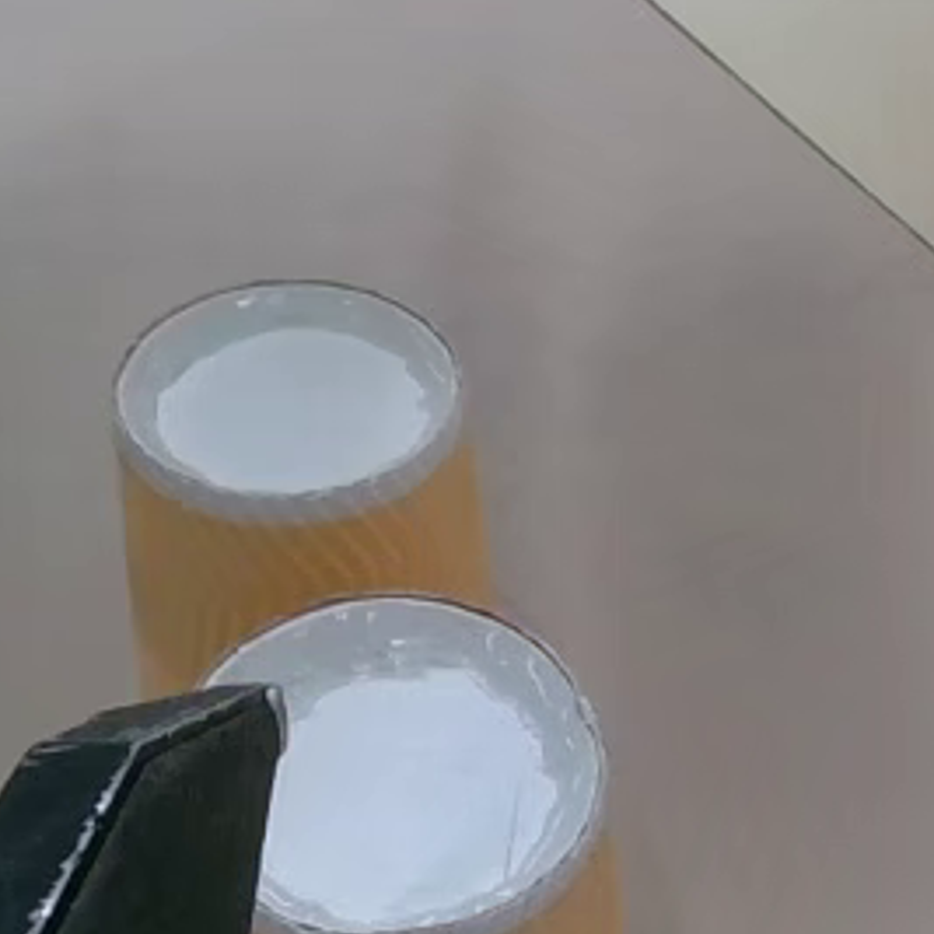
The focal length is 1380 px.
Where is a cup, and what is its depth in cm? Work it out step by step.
Pixel: (292, 442)
Opposite edges: (124, 503), (466, 450)
Span in pixels = √((466 - 124)² + (503 - 450)²) = 346 px
Physical span ≈ 5.3 cm
Depth = focal length · physical span / span in pixels = 1380 · 5.3 / 346 = 21.1 cm
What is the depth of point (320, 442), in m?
0.209
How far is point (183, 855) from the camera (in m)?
0.081
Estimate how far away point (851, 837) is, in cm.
26.4
